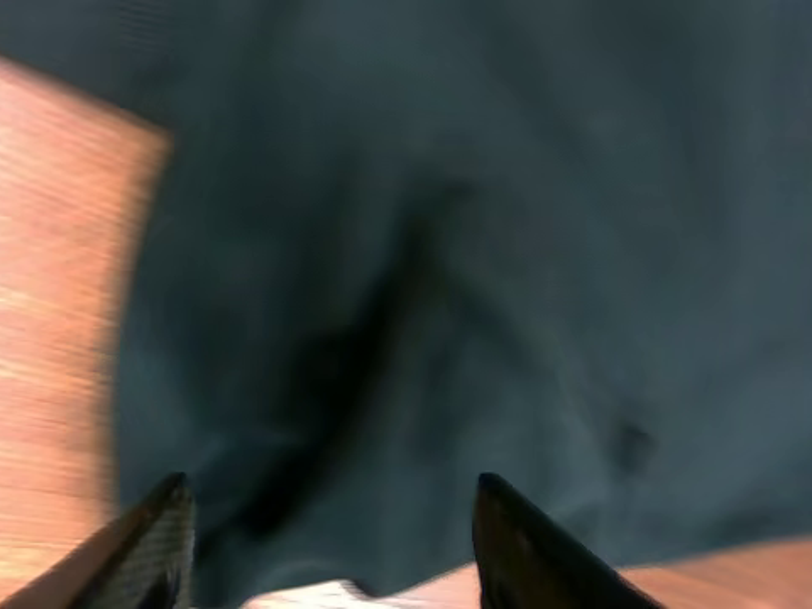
The side of the gripper that the grey-black fabric at <508, 264> is on is the right.
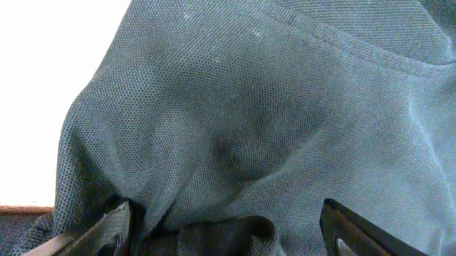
The side of the gripper that the grey-black fabric at <261, 106> is on is the right.
